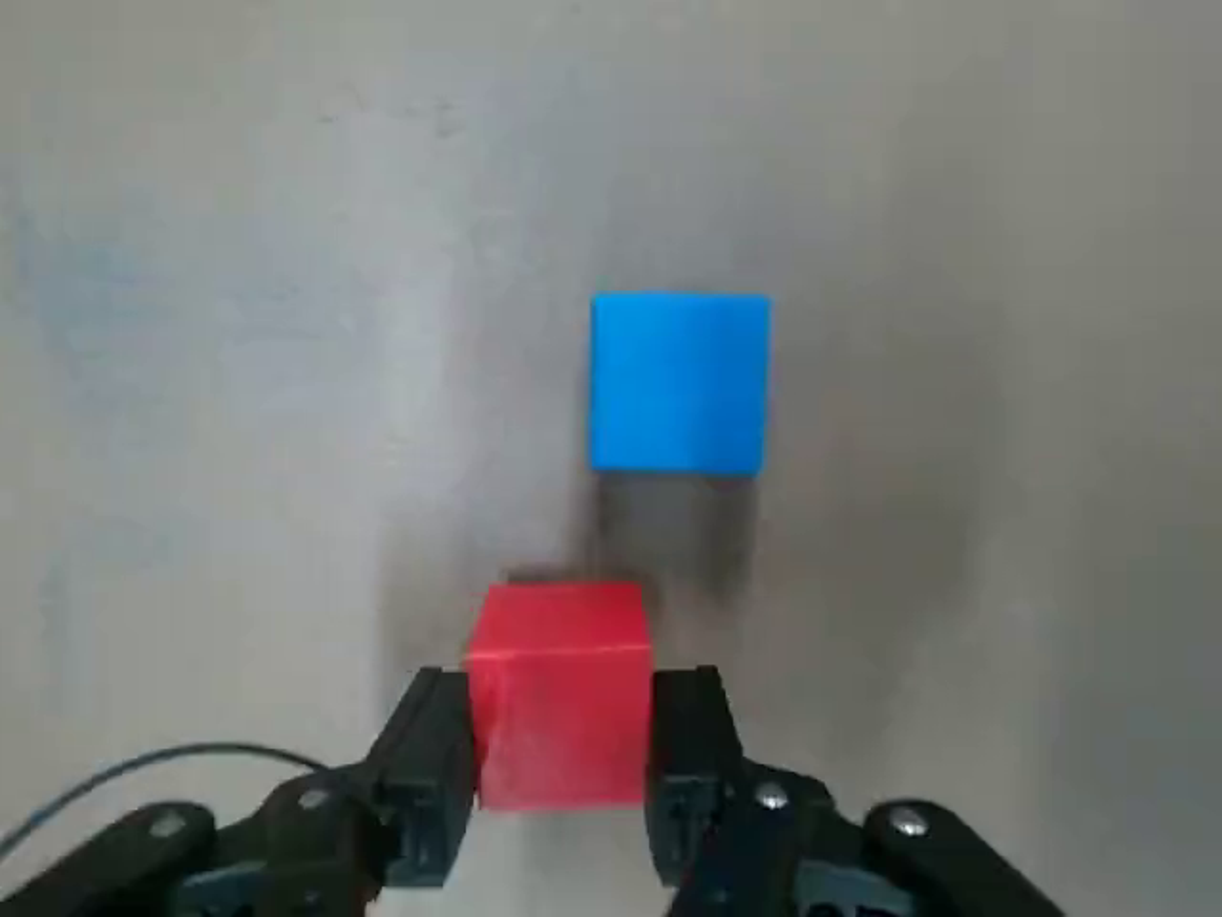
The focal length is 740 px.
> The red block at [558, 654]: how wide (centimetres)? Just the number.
3.1
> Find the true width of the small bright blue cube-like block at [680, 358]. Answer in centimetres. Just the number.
3.4
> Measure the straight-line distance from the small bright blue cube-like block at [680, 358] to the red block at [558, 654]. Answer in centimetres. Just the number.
6.0
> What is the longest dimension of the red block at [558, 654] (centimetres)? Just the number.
4.5
